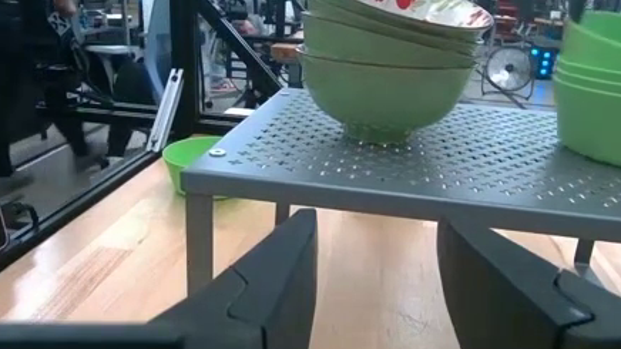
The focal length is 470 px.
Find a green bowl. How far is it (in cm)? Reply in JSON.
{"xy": [383, 100], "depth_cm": 28.7}
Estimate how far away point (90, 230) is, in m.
0.50
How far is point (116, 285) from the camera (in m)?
0.41
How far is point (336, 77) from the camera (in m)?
0.29
